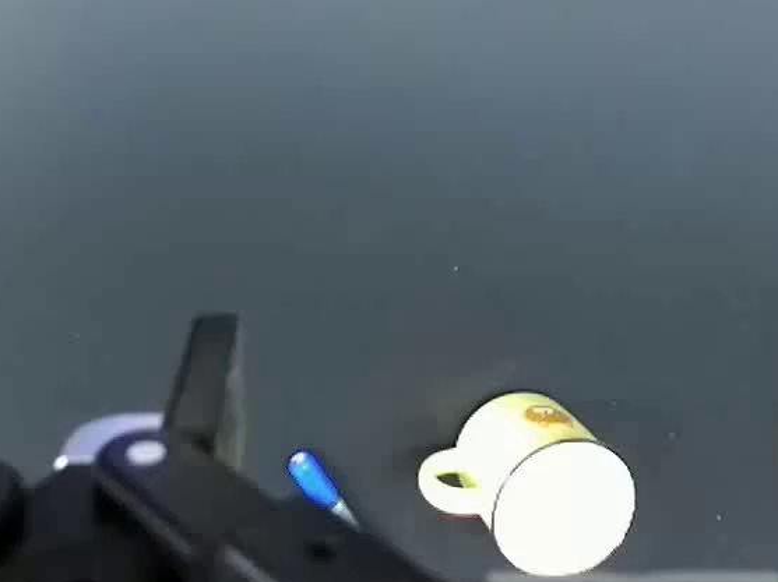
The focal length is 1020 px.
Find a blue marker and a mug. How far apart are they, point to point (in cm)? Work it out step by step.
Blue marker: pixel (303, 473), depth ≈ 66.2 cm
Mug: pixel (545, 487), depth ≈ 61.1 cm
Offset across the image ≈ 14.5 cm
Depth offset = 66.2 - 61.1 = 5.1 cm
Straight-line distance = √(offset across the image² + depth offset²) = √(14.5² + 5.1²) = 15.4 cm
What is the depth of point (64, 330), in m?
0.613
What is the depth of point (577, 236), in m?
0.671
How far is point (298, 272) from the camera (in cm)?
63.5
